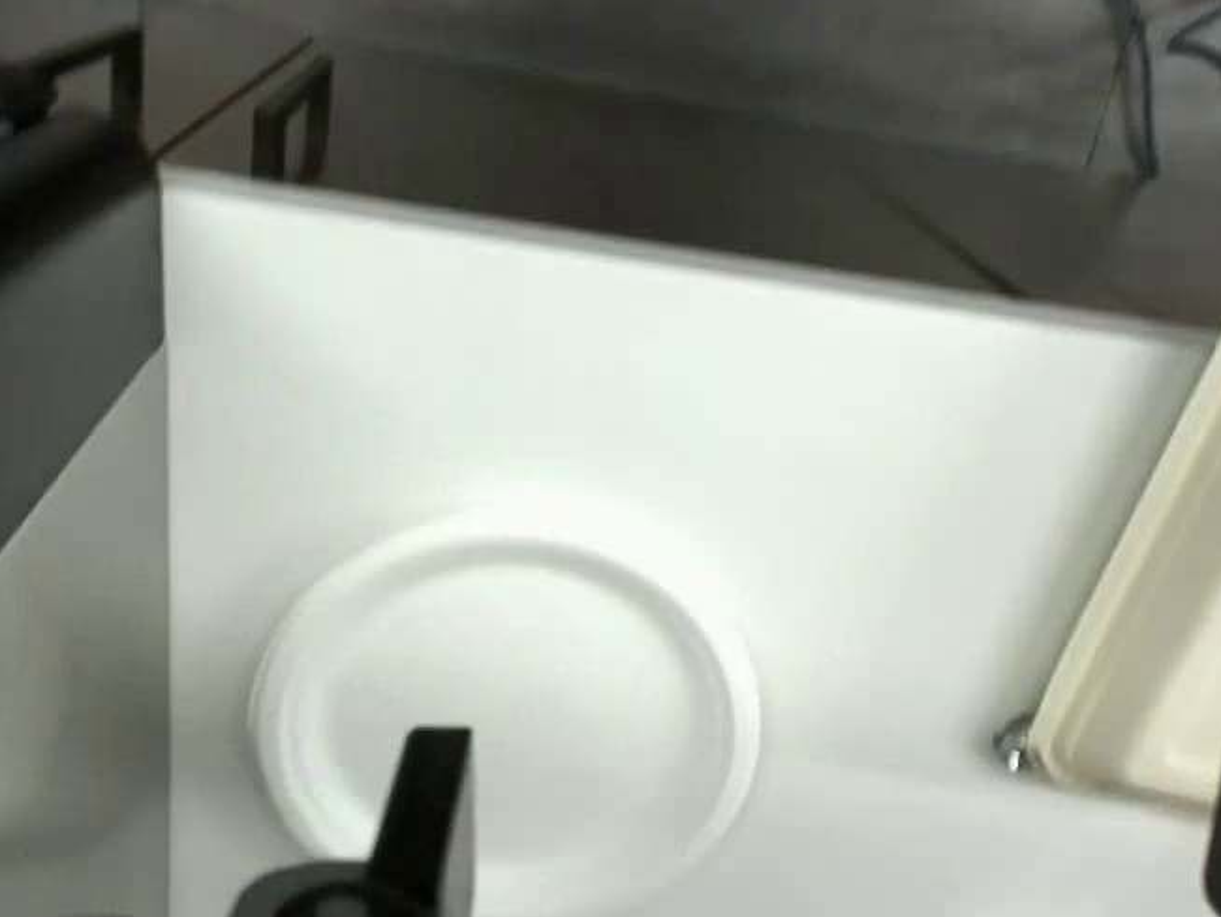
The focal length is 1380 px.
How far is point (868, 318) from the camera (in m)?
0.534
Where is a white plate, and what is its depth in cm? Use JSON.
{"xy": [523, 634], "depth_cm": 59.7}
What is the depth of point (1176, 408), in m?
0.552
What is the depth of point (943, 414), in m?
0.554
